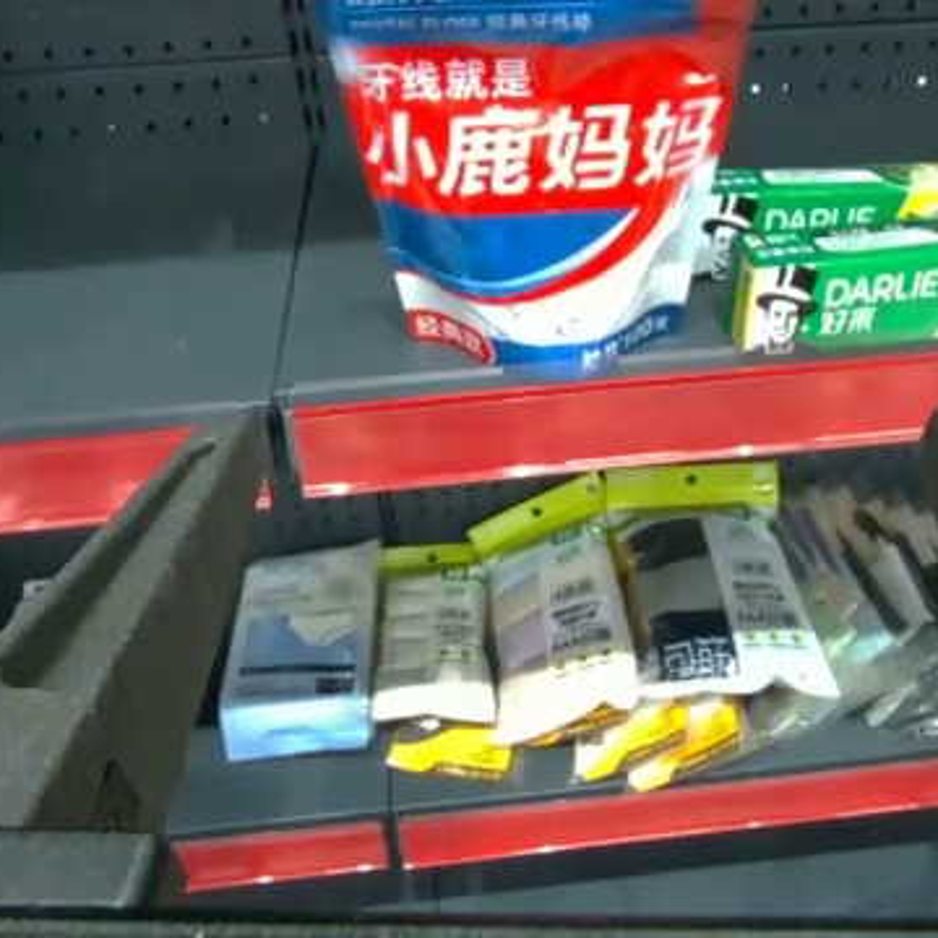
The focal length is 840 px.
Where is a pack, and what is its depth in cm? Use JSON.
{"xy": [538, 108], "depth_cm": 31.1}
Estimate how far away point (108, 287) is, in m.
0.45
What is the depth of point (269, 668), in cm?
76.2
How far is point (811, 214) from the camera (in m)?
0.41
